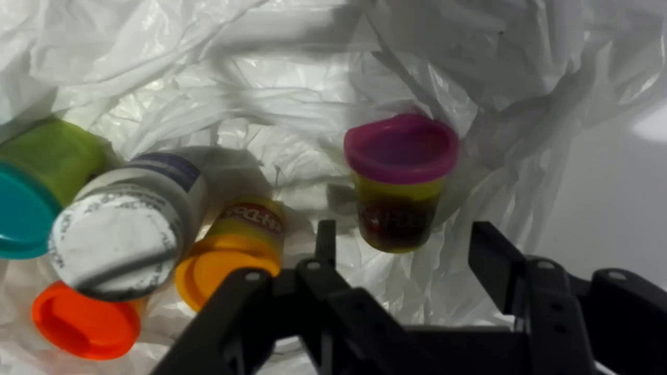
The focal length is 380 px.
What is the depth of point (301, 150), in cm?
19.8
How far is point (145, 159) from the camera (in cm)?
17.7
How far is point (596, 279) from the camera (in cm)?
11.5
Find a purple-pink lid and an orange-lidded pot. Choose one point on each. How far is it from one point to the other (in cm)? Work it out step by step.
Purple-pink lid: at (402, 149), depth: about 16.5 cm
Orange-lidded pot: at (242, 242), depth: about 17.1 cm
Difference in the image plane: about 8.2 cm
Depth difference = 17.1 - 16.5 = 0.6 cm
Total distance = sqrt(difference in the image plane^2 + depth difference^2) = sqrt(8.2^2 + 0.6^2) = 8.2 cm
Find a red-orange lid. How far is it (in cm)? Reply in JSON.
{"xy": [91, 327], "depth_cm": 19.7}
